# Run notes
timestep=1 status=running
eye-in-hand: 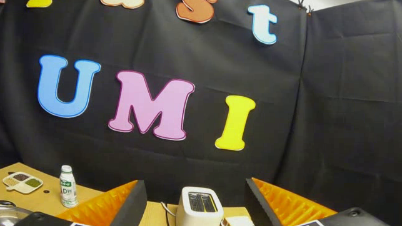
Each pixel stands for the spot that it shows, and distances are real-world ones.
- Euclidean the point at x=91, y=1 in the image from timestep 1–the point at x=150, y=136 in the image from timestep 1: 0.885m
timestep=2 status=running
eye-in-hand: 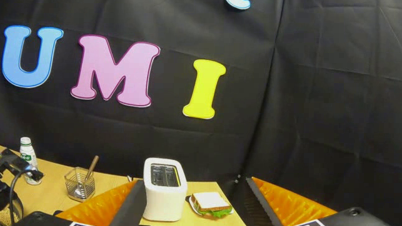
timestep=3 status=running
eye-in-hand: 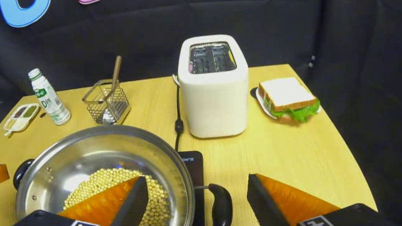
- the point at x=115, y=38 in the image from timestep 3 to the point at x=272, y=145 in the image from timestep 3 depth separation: 0.281m
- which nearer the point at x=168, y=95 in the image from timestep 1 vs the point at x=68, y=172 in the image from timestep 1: the point at x=68, y=172 in the image from timestep 1
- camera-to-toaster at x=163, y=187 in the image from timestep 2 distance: 0.510m
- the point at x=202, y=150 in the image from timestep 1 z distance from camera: 0.985m
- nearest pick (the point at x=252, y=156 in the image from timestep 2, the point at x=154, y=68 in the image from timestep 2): the point at x=154, y=68 in the image from timestep 2
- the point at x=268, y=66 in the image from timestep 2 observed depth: 1.065m
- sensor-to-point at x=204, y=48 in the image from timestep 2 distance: 0.927m
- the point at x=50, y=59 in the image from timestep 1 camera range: 0.760m
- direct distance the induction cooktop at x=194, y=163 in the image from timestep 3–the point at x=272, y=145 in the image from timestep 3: 0.166m
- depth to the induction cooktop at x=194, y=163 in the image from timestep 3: 0.326m
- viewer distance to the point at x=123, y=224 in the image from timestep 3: 0.085m
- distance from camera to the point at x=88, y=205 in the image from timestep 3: 0.095m
